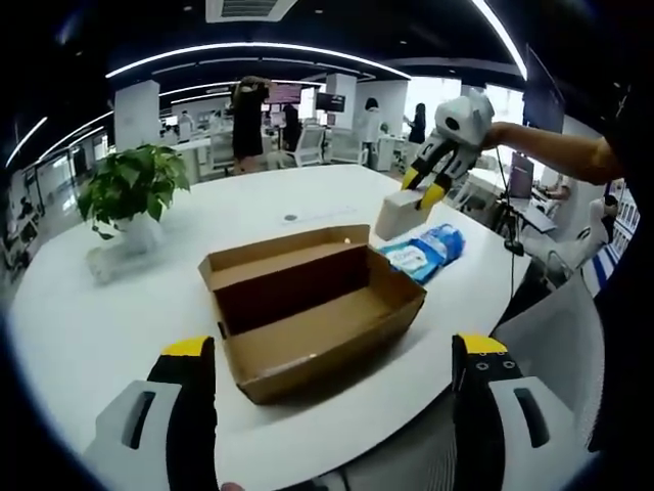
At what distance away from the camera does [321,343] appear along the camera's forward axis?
318 millimetres

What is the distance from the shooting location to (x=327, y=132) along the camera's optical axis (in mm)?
2898

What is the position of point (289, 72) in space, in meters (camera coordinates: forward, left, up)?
(4.927, 1.369, 5.171)

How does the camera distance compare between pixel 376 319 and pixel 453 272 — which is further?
pixel 453 272

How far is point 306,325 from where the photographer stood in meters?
0.343

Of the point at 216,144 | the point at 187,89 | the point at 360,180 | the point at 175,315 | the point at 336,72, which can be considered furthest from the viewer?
the point at 336,72

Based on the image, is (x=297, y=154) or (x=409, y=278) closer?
(x=409, y=278)

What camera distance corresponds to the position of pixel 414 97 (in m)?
4.609

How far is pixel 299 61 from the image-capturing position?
4.180m

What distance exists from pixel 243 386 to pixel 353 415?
0.153 metres

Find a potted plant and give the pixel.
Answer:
(128, 189)

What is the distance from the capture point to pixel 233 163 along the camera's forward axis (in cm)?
266.5

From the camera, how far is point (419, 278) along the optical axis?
1.407 feet

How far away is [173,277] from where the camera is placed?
0.393 metres

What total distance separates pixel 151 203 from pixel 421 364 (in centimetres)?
63.4

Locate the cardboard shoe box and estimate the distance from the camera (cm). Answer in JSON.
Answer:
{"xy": [307, 307], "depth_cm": 37.7}

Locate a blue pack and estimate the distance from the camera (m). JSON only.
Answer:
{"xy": [424, 251], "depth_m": 0.511}

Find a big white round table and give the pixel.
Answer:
[123,307]

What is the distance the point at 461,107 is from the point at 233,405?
0.511 m

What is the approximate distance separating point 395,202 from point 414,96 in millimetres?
6209

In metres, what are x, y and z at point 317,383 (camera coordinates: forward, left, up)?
(0.261, 0.025, -0.200)
